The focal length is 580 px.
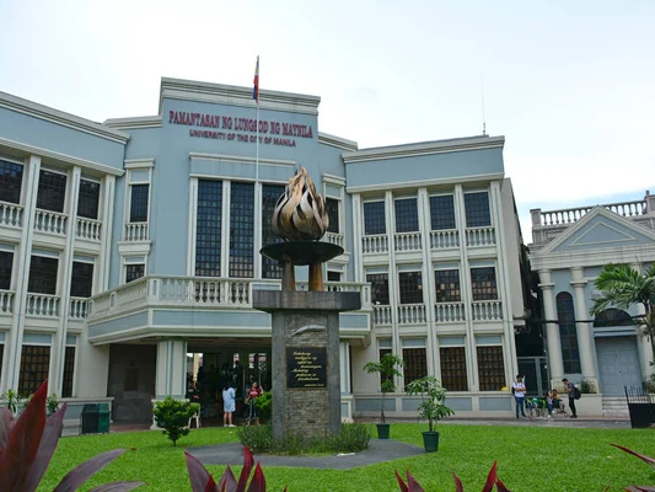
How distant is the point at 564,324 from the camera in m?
26.0

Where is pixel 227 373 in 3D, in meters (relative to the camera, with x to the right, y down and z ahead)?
(-4.08, 5.20, 23.82)

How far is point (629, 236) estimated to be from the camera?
25.8m

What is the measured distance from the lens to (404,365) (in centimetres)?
2599

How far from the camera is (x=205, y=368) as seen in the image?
1080 inches

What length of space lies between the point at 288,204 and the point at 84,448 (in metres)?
7.56

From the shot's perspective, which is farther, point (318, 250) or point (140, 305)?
point (140, 305)

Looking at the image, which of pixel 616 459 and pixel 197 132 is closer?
pixel 616 459

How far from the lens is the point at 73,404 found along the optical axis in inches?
843

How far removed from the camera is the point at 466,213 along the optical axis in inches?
1053

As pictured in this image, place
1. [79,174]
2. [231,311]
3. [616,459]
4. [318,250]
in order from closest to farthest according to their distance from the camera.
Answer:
[616,459], [318,250], [231,311], [79,174]

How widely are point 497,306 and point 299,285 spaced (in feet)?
32.3

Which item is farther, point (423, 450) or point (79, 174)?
point (79, 174)

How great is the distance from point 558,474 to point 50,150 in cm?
2082

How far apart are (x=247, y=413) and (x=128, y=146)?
40.0 ft

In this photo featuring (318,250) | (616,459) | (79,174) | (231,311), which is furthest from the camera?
(79,174)

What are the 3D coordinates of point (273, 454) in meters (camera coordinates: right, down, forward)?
(-1.12, 4.31, 12.08)

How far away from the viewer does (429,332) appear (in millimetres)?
25611

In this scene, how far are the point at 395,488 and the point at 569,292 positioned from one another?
2059 centimetres

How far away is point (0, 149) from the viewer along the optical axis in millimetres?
21590

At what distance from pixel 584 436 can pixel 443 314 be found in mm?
10826

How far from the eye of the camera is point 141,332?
18.8 metres

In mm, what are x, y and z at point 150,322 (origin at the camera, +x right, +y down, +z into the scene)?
(-5606, 2432, 18374)
